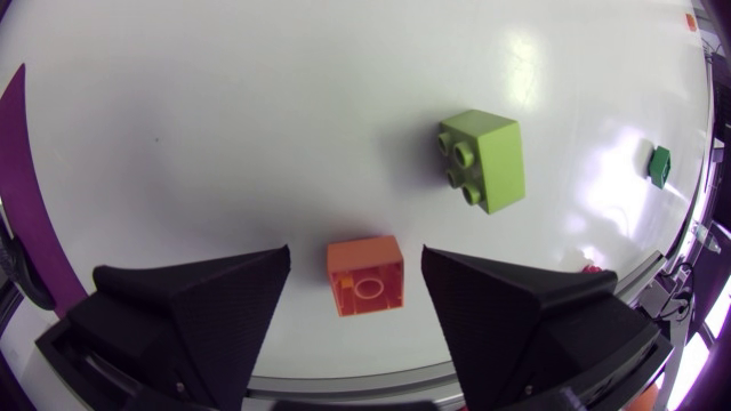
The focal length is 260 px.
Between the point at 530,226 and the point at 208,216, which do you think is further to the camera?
the point at 530,226

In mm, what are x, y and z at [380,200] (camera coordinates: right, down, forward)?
(12, 6, 117)

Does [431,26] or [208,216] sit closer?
[431,26]

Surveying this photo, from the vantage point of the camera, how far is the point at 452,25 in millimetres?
88

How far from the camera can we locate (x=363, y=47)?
91 millimetres

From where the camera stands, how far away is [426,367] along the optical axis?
187mm

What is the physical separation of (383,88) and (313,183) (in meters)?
0.049

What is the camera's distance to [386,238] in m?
0.120

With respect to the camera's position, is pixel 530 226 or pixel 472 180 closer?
pixel 472 180

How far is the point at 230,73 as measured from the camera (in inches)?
3.52

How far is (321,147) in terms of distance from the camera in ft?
0.345

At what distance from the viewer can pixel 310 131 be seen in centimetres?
10.2

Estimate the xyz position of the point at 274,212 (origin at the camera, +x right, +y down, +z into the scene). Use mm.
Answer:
(-37, 12, 115)

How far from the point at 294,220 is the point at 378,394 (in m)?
0.195

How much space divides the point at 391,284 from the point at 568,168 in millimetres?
129

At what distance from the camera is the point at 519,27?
0.290 feet

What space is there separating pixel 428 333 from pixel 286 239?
129 mm
